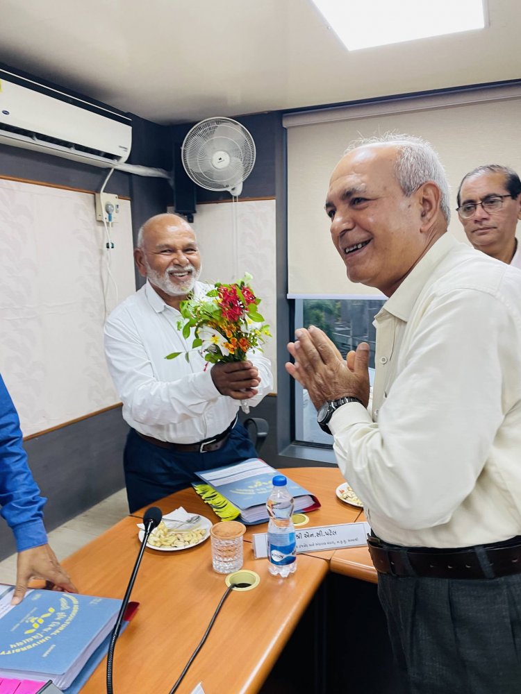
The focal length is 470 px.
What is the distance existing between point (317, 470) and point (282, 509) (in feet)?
2.58

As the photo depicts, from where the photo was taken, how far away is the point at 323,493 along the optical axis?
1.83m

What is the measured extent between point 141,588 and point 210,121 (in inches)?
115

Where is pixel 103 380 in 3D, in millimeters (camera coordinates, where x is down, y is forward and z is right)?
(249, 3480, -1165)

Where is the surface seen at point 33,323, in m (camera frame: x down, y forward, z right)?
(-0.15, 2.92, -1.41)

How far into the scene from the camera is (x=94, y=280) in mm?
3363

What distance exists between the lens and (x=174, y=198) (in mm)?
3818

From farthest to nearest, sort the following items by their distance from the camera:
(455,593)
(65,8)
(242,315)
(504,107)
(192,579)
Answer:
(504,107)
(65,8)
(242,315)
(192,579)
(455,593)

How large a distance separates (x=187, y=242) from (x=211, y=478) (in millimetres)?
1136

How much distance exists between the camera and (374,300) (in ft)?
11.8

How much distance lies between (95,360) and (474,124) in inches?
121

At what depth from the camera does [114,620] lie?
1.04 metres

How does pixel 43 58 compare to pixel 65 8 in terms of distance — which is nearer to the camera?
pixel 65 8

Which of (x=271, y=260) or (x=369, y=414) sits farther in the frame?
(x=271, y=260)

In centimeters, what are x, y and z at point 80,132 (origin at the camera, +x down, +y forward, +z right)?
(-130, 286, -109)

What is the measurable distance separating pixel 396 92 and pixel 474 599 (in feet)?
10.3

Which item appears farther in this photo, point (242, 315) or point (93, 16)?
point (93, 16)

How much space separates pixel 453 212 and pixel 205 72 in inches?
71.7

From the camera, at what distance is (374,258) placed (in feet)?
3.68

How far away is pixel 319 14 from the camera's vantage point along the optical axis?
2.10 m

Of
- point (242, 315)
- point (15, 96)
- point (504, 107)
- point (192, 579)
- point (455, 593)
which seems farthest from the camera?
point (504, 107)

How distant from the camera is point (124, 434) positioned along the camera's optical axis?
370cm

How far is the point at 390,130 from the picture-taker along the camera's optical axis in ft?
10.9
